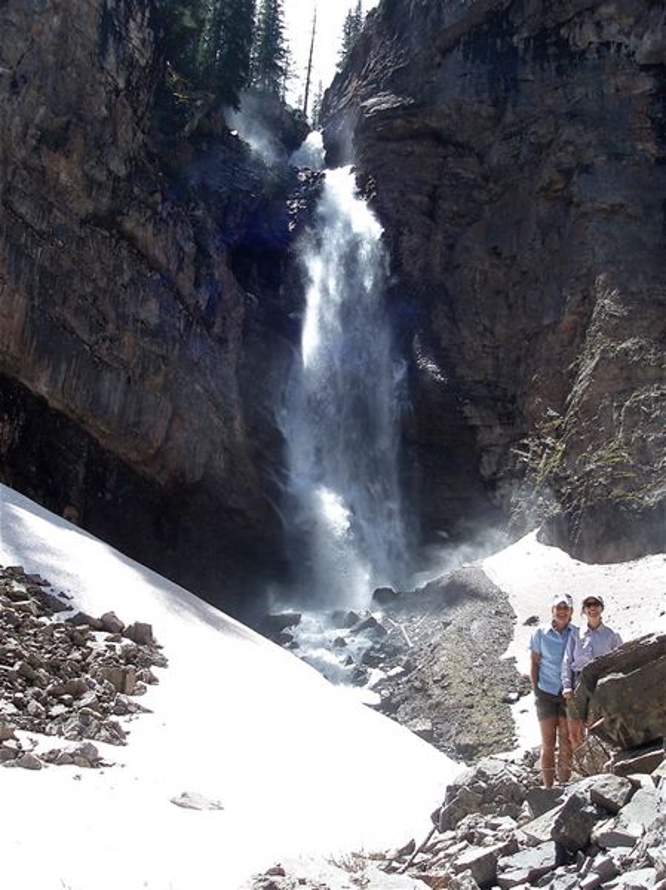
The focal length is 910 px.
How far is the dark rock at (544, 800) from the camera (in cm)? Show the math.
Opposite edges: (524, 801), (561, 801)
True span ≈ 27.0 cm
Span in the image = 561 - 524 = 37 px
Distance from the camera = focal length × true span / span in the image = 910 × 27.0 / 37 = 664.1 cm
